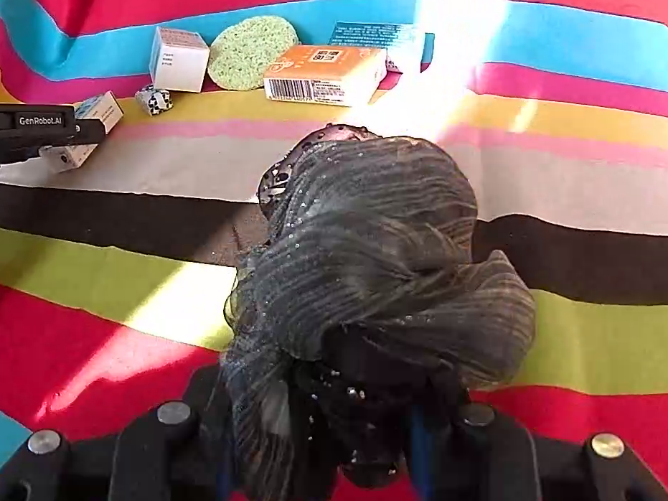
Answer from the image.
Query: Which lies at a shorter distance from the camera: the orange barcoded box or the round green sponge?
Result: the orange barcoded box
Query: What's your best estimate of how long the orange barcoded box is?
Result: 3.2 inches
